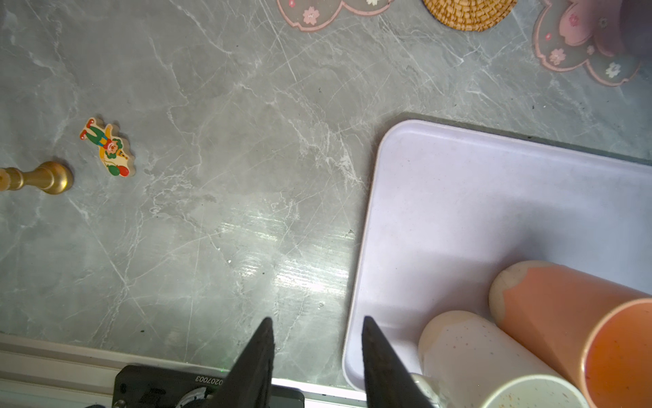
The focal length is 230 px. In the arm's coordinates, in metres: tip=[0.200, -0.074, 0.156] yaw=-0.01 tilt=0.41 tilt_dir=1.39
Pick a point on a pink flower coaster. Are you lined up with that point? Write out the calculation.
Pink flower coaster: at (306, 14)
Going straight down, the gripper lands at: (309, 242)
Gap right in the image ≈ -0.001 m
Gap up in the image ≈ 0.209 m
Image right, in the arm's axes = (cos(yaw), sin(yaw)) = (cos(-0.01), sin(-0.01)) = (1.000, -0.010)
Image up, in the arm's axes = (-sin(yaw), cos(yaw)) = (0.010, 1.000)
Move = gap right × image right + gap up × image up = -0.001 × (1.000, -0.010) + 0.209 × (0.010, 1.000) = (0.001, 0.209) m
Target = tip + move = (0.200, -0.074) + (0.001, 0.209) = (0.201, 0.135) m
Length of the move = √(0.001² + 0.209²) = 0.209 m
Lined up (within 0.02 m)? 0.209 ≥ 0.02, so no
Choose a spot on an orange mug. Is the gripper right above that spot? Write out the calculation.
Orange mug: at (580, 319)
Going straight down, the gripper lands at: (309, 242)
Gap right in the image ≈ 0.193 m
Gap up in the image ≈ -0.036 m
Image right, in the arm's axes = (cos(yaw), sin(yaw)) = (cos(-0.01), sin(-0.01)) = (1.000, -0.010)
Image up, in the arm's axes = (-sin(yaw), cos(yaw)) = (0.010, 1.000)
Move = gap right × image right + gap up × image up = 0.193 × (1.000, -0.010) + (-0.036) × (0.010, 1.000) = (0.193, -0.038) m
Target = tip + move = (0.200, -0.074) + (0.193, -0.038) = (0.393, -0.112) m
Length of the move = √(0.193² + (-0.038)²) = 0.197 m
Lined up (within 0.02 m)? 0.197 ≥ 0.02, so no
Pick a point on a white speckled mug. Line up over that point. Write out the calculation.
White speckled mug: at (481, 371)
Going straight down, the gripper lands at: (309, 242)
Gap right in the image ≈ 0.126 m
Gap up in the image ≈ -0.076 m
Image right, in the arm's axes = (cos(yaw), sin(yaw)) = (cos(-0.01), sin(-0.01)) = (1.000, -0.010)
Image up, in the arm's axes = (-sin(yaw), cos(yaw)) = (0.010, 1.000)
Move = gap right × image right + gap up × image up = 0.126 × (1.000, -0.010) + (-0.076) × (0.010, 1.000) = (0.125, -0.077) m
Target = tip + move = (0.200, -0.074) + (0.125, -0.077) = (0.325, -0.151) m
Length of the move = √(0.125² + (-0.077)²) = 0.147 m
Lined up already (within 0.02 m)? 0.147 ≥ 0.02, so no
